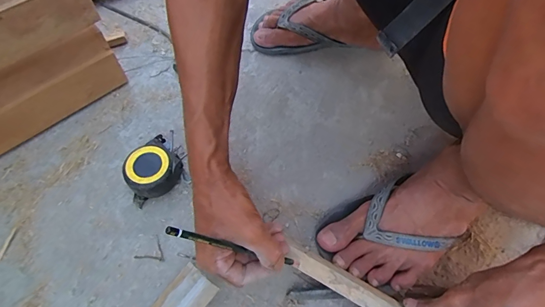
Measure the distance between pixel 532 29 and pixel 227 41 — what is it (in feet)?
0.931

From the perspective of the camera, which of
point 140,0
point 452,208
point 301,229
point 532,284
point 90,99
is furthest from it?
point 140,0

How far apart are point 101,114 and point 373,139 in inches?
16.83

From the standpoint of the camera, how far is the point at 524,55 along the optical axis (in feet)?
0.336

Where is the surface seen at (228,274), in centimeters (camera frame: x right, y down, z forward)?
(-4.6, 12.6, 36.6)

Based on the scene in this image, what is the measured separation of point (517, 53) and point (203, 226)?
31.1 cm

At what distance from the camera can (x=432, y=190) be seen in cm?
41.6

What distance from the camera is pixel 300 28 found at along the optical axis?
1.893 ft

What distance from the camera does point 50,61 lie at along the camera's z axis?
0.483 m

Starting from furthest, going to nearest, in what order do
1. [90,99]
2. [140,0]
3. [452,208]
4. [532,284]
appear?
[140,0] > [90,99] > [452,208] > [532,284]

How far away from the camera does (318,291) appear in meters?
0.423

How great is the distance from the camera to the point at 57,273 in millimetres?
447

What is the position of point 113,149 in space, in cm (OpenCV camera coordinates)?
(-23.8, -0.5, 52.8)

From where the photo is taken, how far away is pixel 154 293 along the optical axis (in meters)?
0.437

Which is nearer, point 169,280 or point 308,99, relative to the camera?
point 169,280

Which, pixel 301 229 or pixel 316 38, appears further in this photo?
pixel 316 38

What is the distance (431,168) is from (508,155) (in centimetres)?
28.2

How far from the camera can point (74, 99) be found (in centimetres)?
53.2

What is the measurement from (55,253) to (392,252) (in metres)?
0.427

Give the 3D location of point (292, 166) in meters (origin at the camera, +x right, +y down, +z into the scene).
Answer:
(0.030, 0.020, 0.520)

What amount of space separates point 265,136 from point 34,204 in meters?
0.339

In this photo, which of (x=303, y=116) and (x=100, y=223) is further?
(x=303, y=116)

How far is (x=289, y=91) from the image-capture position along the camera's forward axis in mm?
585
